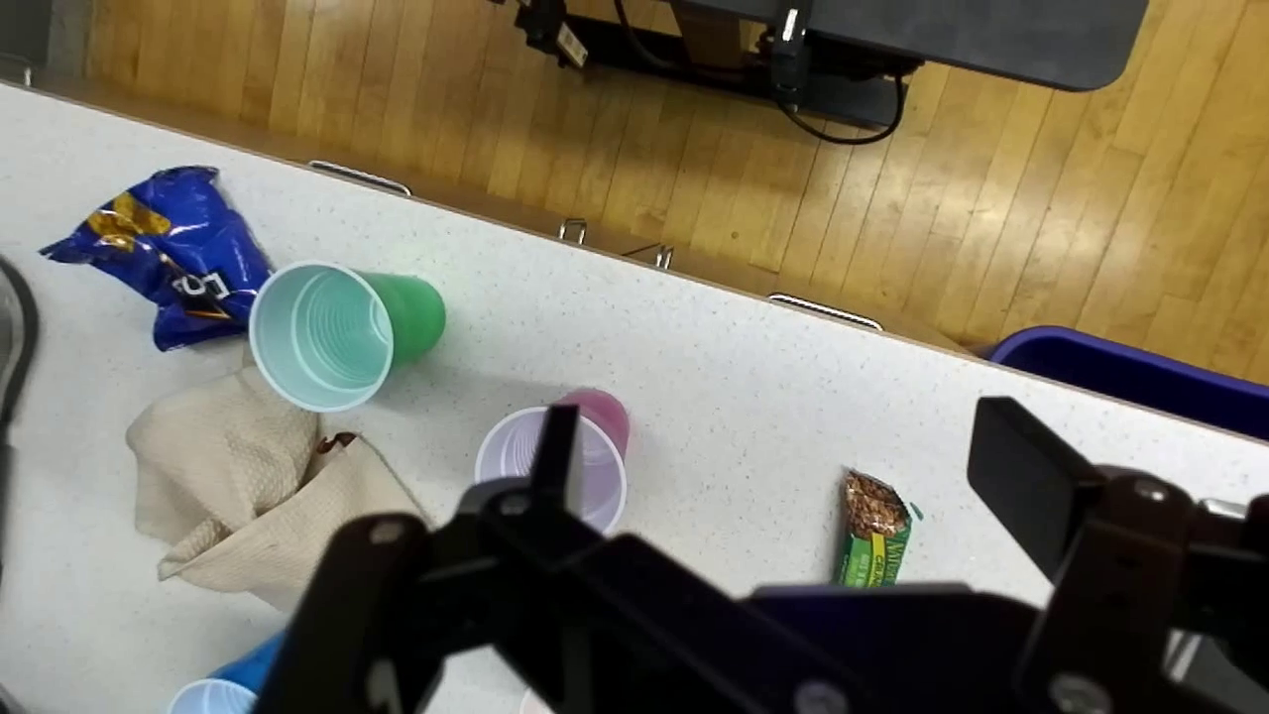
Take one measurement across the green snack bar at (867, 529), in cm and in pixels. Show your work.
Real size ~ 4.4 cm
Opposite edges: (844, 528), (909, 531)
Size in the image = sqrt((909 - 844)**2 + (531 - 528)**2) = 65 px
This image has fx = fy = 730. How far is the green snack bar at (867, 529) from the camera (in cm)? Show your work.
Depth = focal length * real size / size in the image = 730 * 4.4 / 65 = 49.4 cm
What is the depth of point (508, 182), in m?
1.415
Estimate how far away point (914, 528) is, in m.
0.520
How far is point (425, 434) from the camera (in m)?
0.561
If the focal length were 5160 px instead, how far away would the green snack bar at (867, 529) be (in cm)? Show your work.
Depth = focal length * real size / size in the image = 5160 * 4.4 / 65 = 349.3 cm
